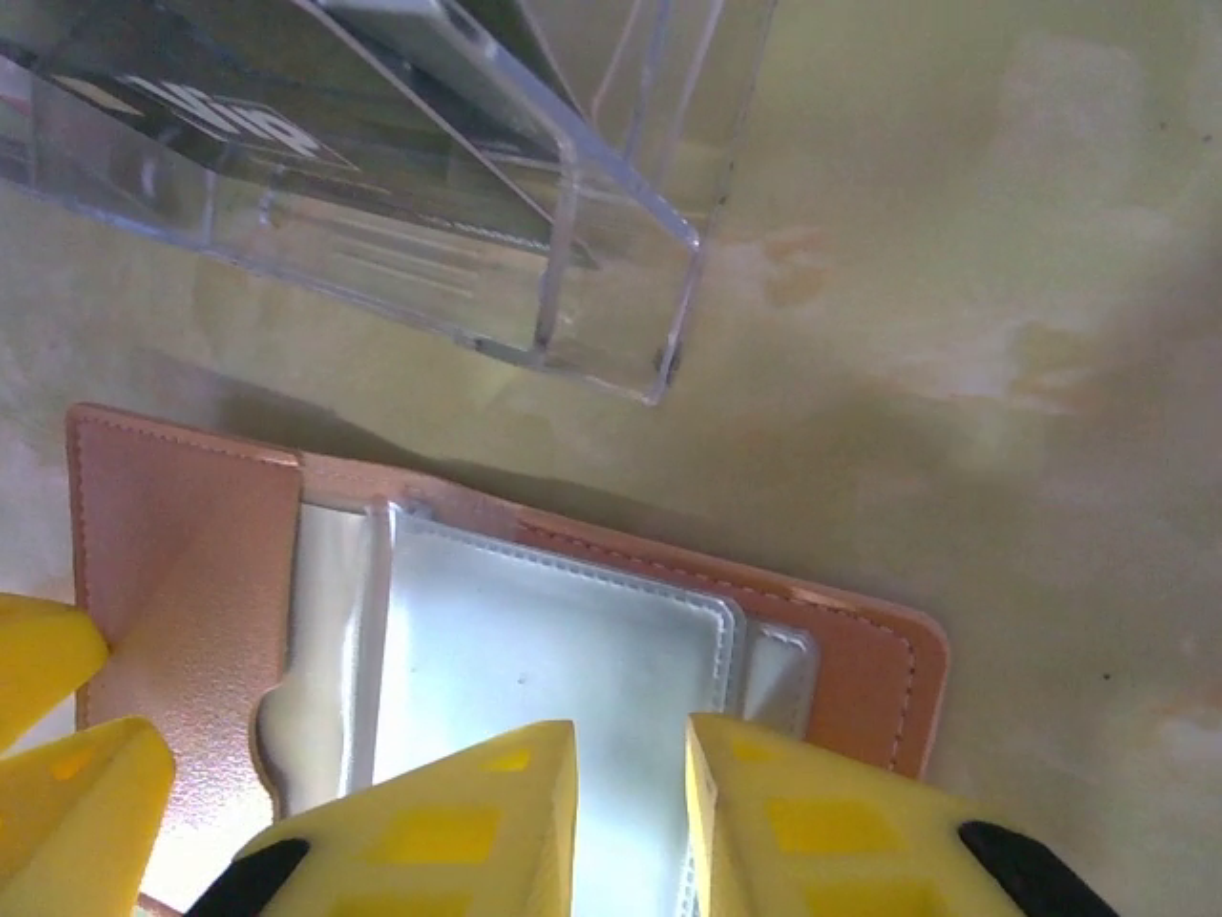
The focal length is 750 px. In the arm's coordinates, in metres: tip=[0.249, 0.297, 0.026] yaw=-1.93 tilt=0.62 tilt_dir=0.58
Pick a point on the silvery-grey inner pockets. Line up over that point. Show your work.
Silvery-grey inner pockets: pixel (556, 660)
Where the gripper would land: (653, 731)
Gap right in the picture ~ -0.015 m
Gap up in the picture ~ 0.008 m
Picture right, in the arm's axes = (cos(yaw), sin(yaw)) = (cos(-1.93), sin(-1.93)) = (-0.352, -0.936)
Picture up, in the arm's axes = (-sin(yaw), cos(yaw)) = (0.936, -0.352)
Move = gap right * picture right + gap up * picture up = -0.015 * (-0.352, -0.936) + 0.008 * (0.936, -0.352) = (0.013, 0.011) m
Target = tip + move = (0.249, 0.297) + (0.013, 0.011) = (0.262, 0.308) m
Distance to move = sqrt(0.013**2 + 0.011**2) = 0.017 m
Lined up to begin with (within 0.02 m)? 0.017 < 0.02, so yes
